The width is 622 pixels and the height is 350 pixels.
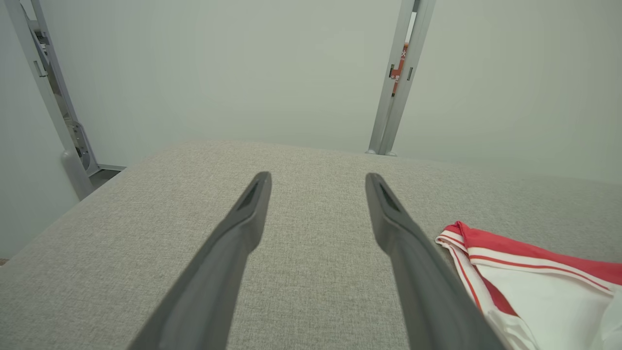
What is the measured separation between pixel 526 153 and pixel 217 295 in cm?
101.6

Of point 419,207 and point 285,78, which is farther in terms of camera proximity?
point 285,78

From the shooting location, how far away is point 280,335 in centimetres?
17.7

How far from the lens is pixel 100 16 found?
61.8 centimetres

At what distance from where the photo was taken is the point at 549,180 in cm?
43.8

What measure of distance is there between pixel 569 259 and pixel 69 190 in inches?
39.96

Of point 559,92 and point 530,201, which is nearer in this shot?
point 530,201

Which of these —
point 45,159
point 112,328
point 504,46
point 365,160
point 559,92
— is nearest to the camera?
point 112,328

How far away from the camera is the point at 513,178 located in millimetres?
426

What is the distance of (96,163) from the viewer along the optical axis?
34.03 inches

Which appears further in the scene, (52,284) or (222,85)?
(222,85)

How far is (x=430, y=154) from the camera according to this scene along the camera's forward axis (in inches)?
30.64

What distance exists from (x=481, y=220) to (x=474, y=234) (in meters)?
0.067

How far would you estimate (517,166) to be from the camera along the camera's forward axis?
780 millimetres

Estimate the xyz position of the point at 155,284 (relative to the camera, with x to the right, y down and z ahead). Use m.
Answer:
(-0.135, 0.103, 0.202)

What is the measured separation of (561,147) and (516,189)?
605mm

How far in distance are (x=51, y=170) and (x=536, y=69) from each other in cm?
131.6

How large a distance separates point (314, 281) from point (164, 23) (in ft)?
2.480

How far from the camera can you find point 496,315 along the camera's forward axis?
0.186 metres

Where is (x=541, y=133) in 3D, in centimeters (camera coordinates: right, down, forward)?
(73.0, -10.6, 72.0)

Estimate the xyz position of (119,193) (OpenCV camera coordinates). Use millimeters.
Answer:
(-257, 35, 311)

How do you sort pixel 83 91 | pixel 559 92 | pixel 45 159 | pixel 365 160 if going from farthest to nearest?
pixel 83 91 > pixel 559 92 > pixel 45 159 > pixel 365 160

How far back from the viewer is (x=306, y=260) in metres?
0.232
